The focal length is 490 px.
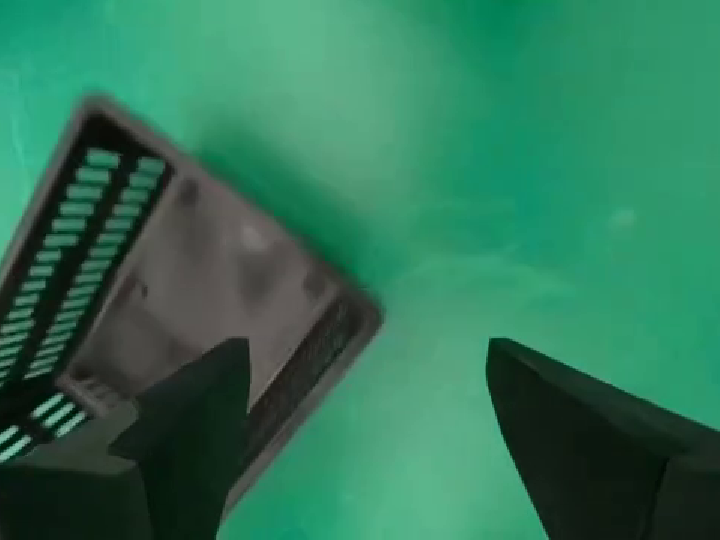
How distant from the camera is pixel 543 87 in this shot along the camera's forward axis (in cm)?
18.1

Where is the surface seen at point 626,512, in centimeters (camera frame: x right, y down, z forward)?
(3.5, 3.2, 6.6)

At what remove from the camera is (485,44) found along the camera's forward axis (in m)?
0.181

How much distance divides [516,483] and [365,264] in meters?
0.118

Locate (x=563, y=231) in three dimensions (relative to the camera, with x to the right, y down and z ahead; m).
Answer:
(0.077, -0.015, 0.192)

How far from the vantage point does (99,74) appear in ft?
0.650

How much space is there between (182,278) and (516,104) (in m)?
0.155

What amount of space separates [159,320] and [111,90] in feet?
0.337

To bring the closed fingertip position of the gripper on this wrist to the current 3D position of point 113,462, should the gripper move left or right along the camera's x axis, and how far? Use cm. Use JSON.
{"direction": "left", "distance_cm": 3.0}

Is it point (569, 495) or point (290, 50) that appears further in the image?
point (290, 50)

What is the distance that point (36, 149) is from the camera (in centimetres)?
20.8

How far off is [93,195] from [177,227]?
0.133ft

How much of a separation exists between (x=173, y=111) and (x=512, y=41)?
135 millimetres

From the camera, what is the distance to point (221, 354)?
0.091 m

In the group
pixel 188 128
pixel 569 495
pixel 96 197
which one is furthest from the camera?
pixel 188 128

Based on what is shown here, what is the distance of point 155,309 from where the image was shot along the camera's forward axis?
219 mm

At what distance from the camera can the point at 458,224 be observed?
0.195 m

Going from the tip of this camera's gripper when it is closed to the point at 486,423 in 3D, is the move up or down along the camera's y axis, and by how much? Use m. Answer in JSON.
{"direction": "down", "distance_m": 0.046}

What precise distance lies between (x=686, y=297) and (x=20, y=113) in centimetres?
28.8

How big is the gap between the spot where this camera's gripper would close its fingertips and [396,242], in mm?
96

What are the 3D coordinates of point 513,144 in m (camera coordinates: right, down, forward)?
(0.057, -0.047, 0.187)

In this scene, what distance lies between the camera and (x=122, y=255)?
21.0 centimetres

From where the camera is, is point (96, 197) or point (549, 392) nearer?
point (549, 392)

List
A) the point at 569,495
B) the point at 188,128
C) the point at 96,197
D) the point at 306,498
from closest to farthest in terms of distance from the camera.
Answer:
1. the point at 569,495
2. the point at 96,197
3. the point at 188,128
4. the point at 306,498

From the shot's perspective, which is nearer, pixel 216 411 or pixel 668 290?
pixel 216 411

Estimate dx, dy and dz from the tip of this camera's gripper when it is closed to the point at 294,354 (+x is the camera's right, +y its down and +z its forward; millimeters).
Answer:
(-32, 18, 105)

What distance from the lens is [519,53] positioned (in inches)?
7.08
